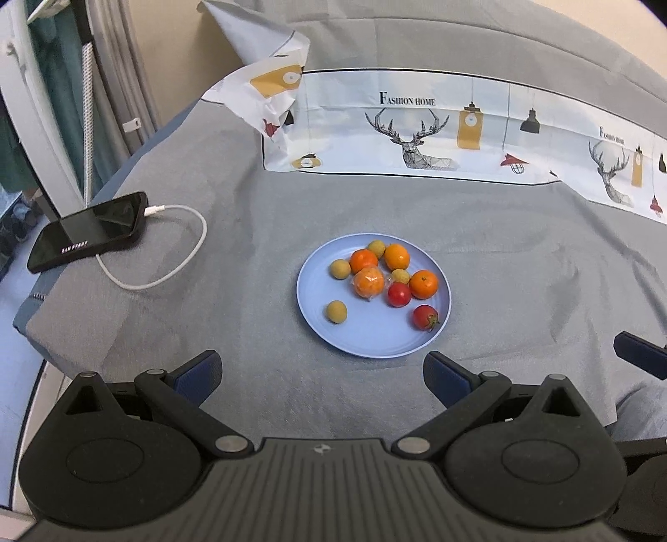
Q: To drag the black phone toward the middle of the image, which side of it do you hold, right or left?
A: Right.
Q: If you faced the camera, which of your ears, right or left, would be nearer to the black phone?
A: Right.
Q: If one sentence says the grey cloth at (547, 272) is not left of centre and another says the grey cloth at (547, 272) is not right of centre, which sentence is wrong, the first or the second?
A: The second.
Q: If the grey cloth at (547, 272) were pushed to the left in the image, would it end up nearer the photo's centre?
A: Yes.
